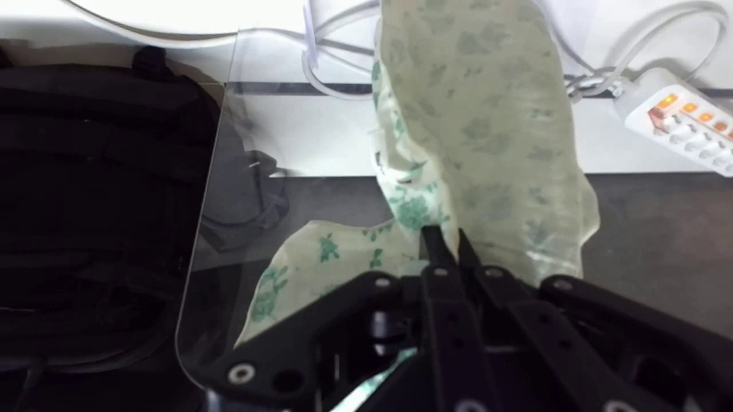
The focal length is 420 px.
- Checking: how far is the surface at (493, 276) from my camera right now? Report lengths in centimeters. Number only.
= 12.6
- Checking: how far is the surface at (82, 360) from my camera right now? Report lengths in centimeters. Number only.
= 40.3
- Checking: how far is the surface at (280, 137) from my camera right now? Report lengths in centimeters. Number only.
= 59.2
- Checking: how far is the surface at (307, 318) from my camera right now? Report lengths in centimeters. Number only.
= 10.3
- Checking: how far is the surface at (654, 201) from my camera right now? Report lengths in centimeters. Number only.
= 74.1
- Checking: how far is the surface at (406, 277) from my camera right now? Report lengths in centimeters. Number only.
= 13.5
